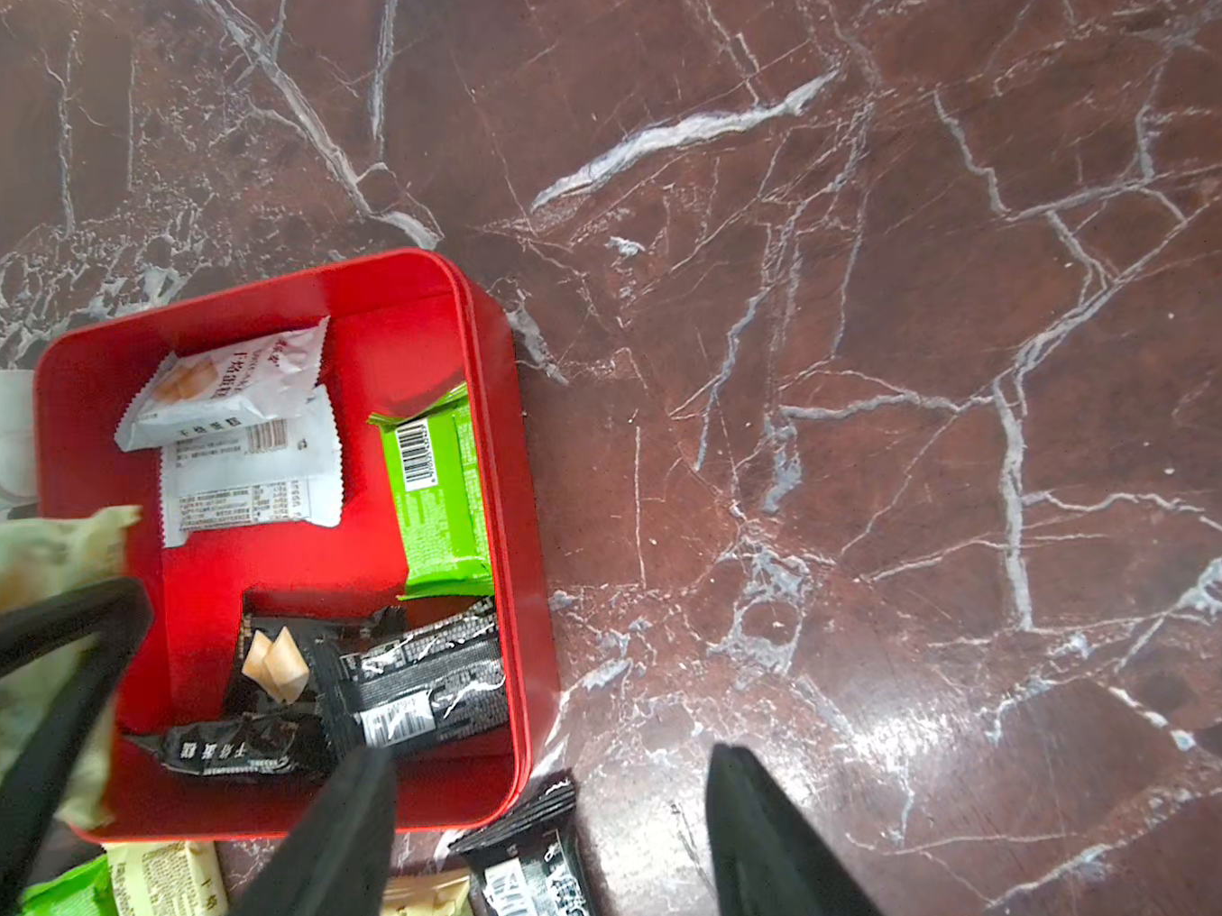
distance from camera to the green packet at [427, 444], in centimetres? 25.2 centimeters
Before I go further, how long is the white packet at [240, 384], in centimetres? 9.0 centimeters
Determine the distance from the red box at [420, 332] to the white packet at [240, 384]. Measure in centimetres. 7.8 centimeters
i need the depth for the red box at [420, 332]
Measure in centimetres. 27.2 centimeters
